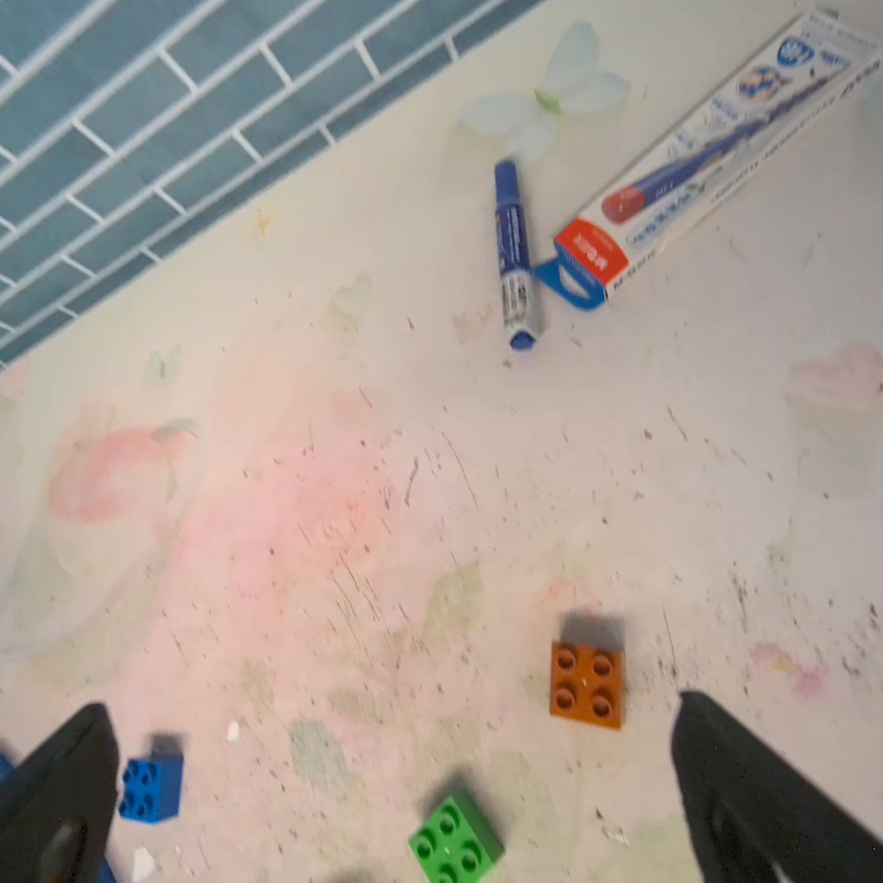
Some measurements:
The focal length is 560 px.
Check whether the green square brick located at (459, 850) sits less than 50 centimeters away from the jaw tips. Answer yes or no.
yes
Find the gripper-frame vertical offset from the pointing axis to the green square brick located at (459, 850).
down: 21.1 centimeters
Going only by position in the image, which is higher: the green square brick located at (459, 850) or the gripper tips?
the gripper tips
